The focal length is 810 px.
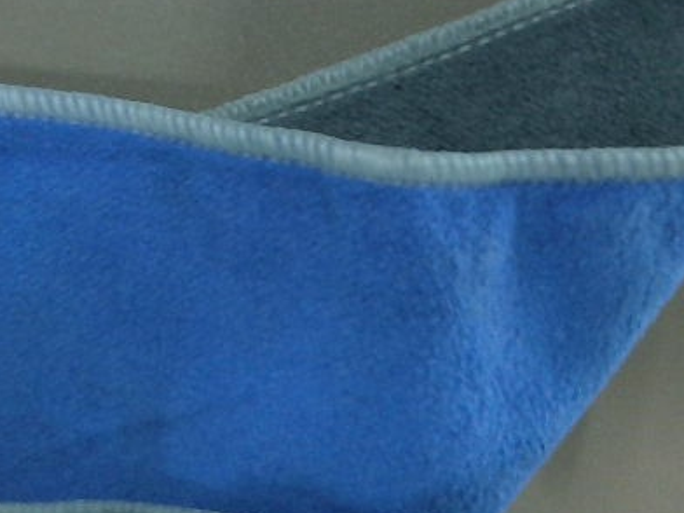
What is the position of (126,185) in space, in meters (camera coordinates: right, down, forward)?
(-0.044, -0.014, 0.162)

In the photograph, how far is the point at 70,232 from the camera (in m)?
0.163

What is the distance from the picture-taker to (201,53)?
16.9cm

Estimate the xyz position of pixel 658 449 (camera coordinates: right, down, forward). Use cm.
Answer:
(7.2, 4.4, 19.3)

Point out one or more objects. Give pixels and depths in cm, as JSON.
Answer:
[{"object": "towel", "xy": [335, 337], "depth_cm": 16.0}]

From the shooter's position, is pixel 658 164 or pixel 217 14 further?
pixel 217 14

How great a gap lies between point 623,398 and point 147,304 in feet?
0.357

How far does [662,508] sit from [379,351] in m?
0.085

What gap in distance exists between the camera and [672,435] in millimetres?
193

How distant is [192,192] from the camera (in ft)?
0.521

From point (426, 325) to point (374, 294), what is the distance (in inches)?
0.45

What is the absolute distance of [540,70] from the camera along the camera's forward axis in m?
0.174

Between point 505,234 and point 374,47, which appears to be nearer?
point 505,234

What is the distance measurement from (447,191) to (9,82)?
0.095 m

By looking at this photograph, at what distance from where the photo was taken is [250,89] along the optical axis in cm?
17.1

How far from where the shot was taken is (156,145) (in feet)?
0.517

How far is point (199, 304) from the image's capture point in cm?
16.5

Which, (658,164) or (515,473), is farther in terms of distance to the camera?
(515,473)
